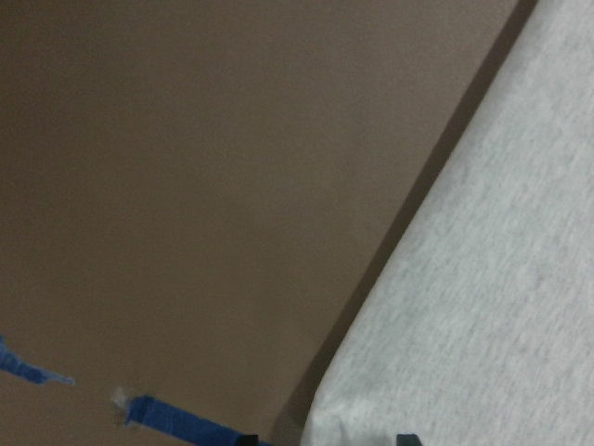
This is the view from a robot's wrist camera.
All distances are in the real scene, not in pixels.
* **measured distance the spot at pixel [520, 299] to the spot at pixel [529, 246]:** 2.1 cm
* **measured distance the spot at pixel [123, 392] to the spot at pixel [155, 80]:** 10.3 cm
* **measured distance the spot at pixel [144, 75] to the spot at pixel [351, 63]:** 6.8 cm
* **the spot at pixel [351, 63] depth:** 14.7 cm
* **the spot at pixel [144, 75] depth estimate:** 13.3 cm
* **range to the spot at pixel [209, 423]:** 15.4 cm
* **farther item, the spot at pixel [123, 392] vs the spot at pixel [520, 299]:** the spot at pixel [520, 299]
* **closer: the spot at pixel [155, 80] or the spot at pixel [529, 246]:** the spot at pixel [155, 80]
